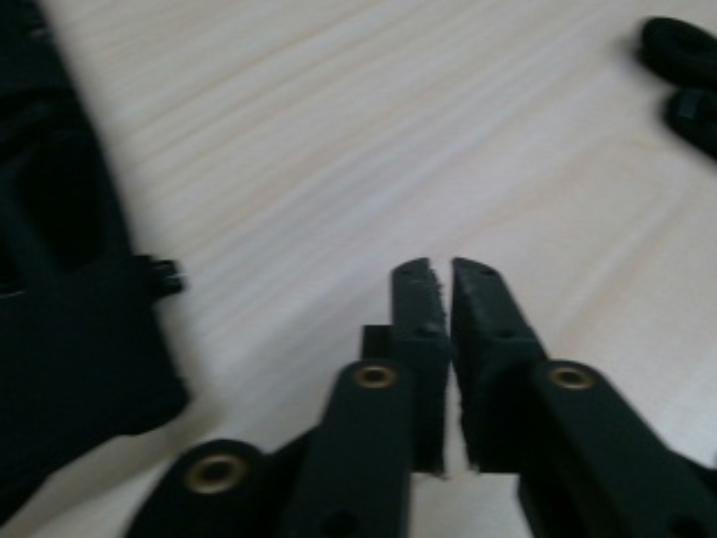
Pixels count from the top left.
The distance between the lens and the point at (7, 404) is 13 centimetres.
The camera is separated from the point at (377, 422) by 6 centimetres.
For the point at (153, 368) versus the point at (368, 202), the deeper object is the point at (368, 202).
The distance from the camera to the point at (592, 59) is 19 centimetres.
From the viewpoint of this photo, the point at (615, 117) is 18 centimetres away.
